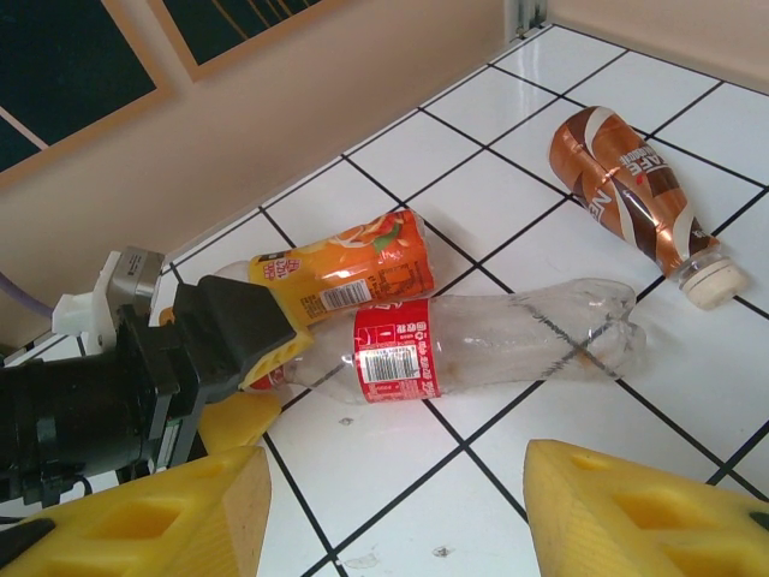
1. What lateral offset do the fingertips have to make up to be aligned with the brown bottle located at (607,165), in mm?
Right by 153 mm.
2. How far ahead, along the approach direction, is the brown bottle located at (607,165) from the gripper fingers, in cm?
26.8 cm.
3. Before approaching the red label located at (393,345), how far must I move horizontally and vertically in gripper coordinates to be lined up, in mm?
Right by 3 mm; down by 76 mm.
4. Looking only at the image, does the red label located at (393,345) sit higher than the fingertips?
Yes.
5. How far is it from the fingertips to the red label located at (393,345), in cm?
18.1 cm.
